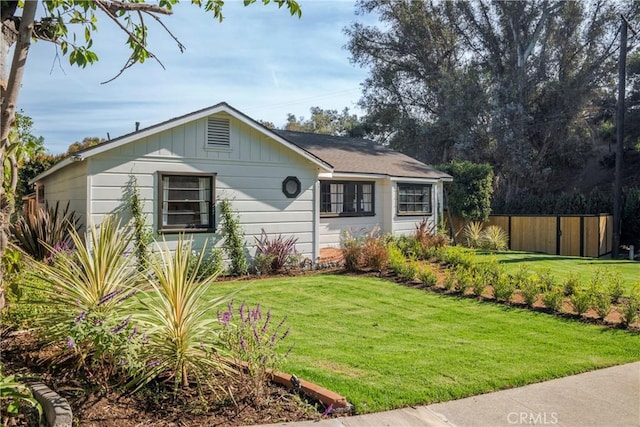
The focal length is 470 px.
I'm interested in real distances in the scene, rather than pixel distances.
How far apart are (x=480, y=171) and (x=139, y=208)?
46.7 ft

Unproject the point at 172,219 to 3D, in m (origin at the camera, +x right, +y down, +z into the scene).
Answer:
(-3.34, 0.14, 10.55)

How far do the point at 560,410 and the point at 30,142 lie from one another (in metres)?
5.29

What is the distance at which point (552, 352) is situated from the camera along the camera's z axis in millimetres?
5570

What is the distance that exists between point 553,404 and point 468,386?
2.38 feet

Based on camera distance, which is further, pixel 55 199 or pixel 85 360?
pixel 55 199

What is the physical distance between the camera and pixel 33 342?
4785 mm

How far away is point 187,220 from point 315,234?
3.51m

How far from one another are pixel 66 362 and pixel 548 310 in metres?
6.89

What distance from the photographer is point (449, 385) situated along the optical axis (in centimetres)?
443

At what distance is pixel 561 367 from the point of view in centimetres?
504

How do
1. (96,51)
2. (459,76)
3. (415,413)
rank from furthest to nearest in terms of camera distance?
(459,76)
(96,51)
(415,413)

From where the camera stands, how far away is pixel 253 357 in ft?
13.1

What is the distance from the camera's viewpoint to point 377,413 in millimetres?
3850

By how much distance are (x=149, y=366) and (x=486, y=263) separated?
8301 millimetres

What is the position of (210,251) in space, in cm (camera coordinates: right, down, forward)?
(-256, 89, 1086)

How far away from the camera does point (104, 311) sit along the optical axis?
13.9ft

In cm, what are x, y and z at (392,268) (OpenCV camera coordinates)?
(168, 127, 1078)

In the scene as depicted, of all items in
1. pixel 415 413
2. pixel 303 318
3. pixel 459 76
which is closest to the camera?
pixel 415 413

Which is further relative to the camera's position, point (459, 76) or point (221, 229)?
point (459, 76)

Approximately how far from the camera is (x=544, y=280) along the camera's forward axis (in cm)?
876

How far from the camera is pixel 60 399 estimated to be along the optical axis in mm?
3342

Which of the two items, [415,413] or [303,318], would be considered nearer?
[415,413]
